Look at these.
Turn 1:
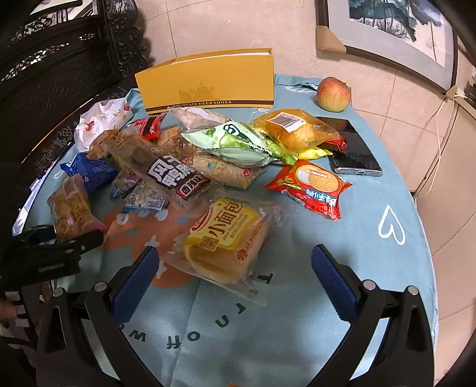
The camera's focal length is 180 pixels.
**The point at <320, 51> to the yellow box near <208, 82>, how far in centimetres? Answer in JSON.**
{"estimate_cm": 40.3}

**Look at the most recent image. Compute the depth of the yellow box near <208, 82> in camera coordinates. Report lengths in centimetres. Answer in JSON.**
{"estimate_cm": 33.1}

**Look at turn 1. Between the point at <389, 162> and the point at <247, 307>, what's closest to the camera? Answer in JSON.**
{"estimate": "point at <247, 307>"}

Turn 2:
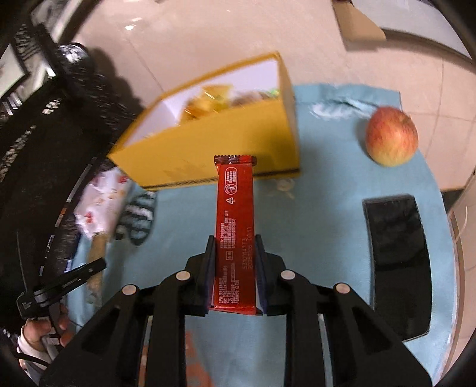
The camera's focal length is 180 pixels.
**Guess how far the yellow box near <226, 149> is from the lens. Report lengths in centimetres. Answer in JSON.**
{"estimate_cm": 24.4}

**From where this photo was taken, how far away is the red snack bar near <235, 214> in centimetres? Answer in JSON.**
{"estimate_cm": 12.2}

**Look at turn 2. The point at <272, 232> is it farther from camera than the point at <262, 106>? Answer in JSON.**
{"estimate": true}

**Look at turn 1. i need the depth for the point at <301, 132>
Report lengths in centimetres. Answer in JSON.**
{"estimate_cm": 17.4}

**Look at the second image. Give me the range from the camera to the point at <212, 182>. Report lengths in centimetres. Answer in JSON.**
{"estimate_cm": 31.7}

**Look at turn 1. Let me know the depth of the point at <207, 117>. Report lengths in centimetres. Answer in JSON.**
{"estimate_cm": 24.0}

